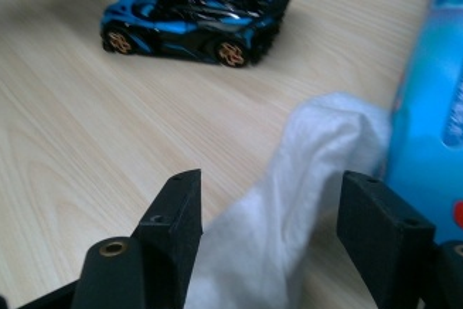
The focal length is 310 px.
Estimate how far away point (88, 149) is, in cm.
18.9
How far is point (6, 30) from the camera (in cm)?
28.2
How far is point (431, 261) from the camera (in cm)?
6.8
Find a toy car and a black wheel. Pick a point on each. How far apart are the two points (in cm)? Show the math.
Toy car: pixel (210, 31), depth ≈ 19.4 cm
Black wheel: pixel (231, 51), depth ≈ 20.0 cm
Gap in the image plane ≈ 1.7 cm
Depth gap = 20.0 - 19.4 = 0.6 cm
Total distance = √(gap in the image plane² + depth gap²) = √(1.7² + 0.6²) = 1.8 cm
